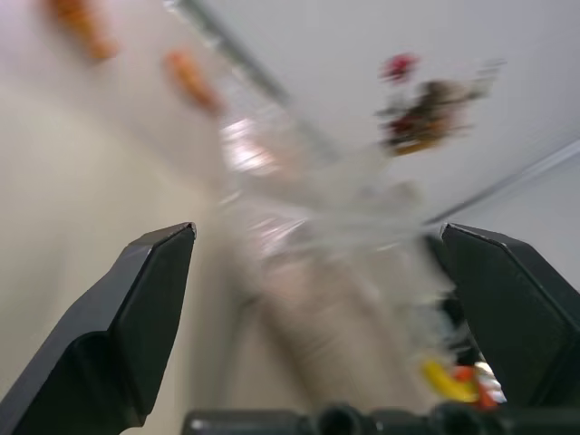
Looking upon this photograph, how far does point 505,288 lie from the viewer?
7.5cm

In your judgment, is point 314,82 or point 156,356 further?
point 314,82

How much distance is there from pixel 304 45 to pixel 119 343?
76.5 centimetres

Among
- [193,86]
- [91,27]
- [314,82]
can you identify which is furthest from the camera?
[314,82]

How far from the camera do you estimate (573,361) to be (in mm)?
60

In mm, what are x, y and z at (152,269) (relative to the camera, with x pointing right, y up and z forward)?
(-28, -10, 71)

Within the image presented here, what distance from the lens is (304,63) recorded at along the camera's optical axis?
74.8cm

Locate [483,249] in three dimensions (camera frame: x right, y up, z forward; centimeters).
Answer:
(4.7, -0.7, 8.4)

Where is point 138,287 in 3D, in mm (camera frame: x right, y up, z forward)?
(-28, -13, 66)

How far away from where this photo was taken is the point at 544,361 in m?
0.064

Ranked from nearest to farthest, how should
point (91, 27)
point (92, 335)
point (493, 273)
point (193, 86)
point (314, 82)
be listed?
point (92, 335)
point (493, 273)
point (91, 27)
point (193, 86)
point (314, 82)

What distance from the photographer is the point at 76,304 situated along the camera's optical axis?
0.063 metres

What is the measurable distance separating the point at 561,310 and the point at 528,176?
123.2 centimetres

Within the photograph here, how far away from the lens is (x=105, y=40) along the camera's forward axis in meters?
0.263

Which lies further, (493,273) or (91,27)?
(91,27)

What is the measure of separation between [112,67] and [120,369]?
0.262 m

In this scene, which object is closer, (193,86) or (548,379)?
(548,379)

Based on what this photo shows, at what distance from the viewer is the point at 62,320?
6.1cm

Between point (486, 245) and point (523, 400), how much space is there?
0.108ft

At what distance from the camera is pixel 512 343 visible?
0.072m

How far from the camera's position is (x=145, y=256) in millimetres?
73
